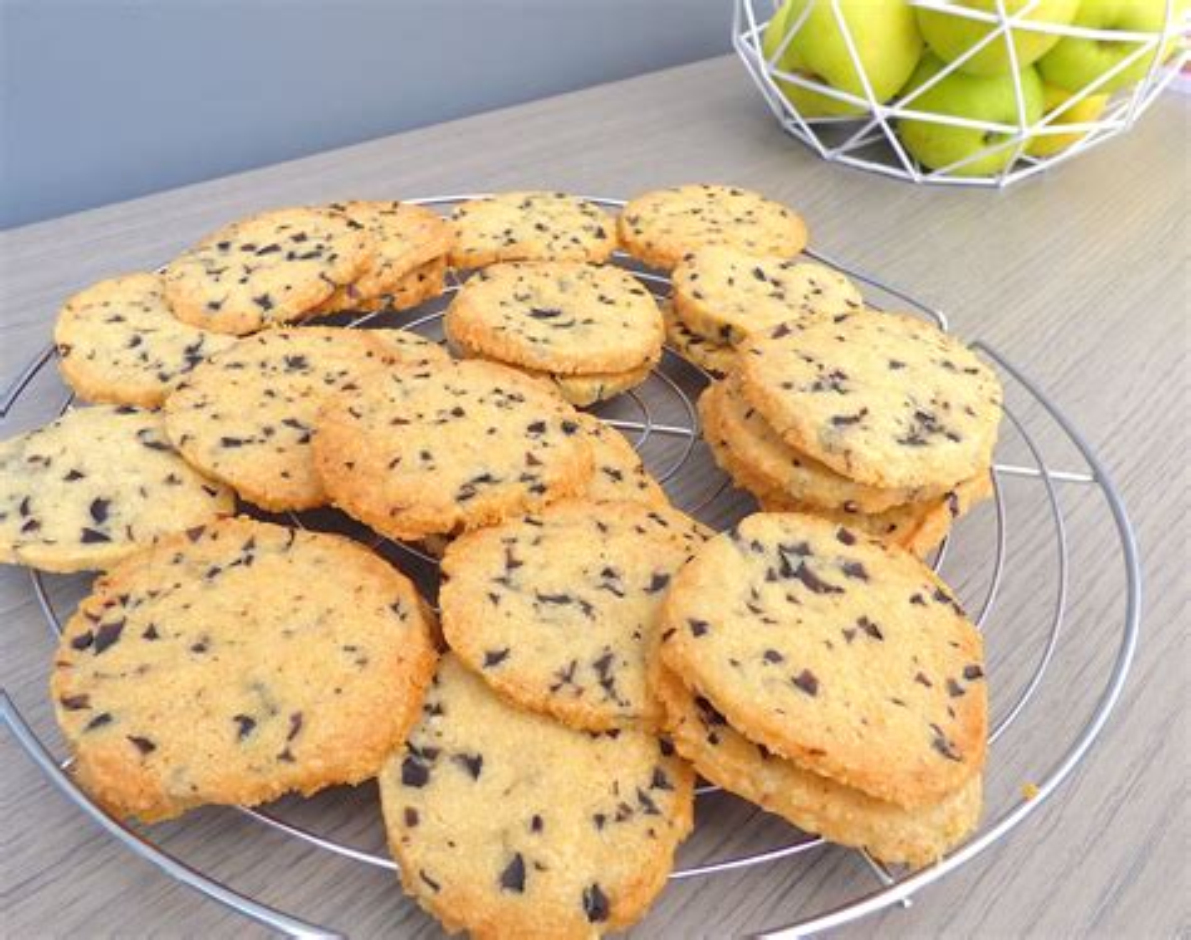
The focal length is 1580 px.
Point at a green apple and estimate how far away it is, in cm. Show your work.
Location: (973, 109)
Edge pixels: (898, 134), (1041, 101)
Span in pixels = √((1041 - 898)² + (134 - 101)²) = 147 px
Real span ≈ 7.0 cm
Depth = focal length · real span / span in pixels = 1580 · 7.0 / 147 = 75.2 cm
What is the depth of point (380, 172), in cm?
77.8
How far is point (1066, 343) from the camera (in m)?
0.677
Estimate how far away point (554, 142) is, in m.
0.823
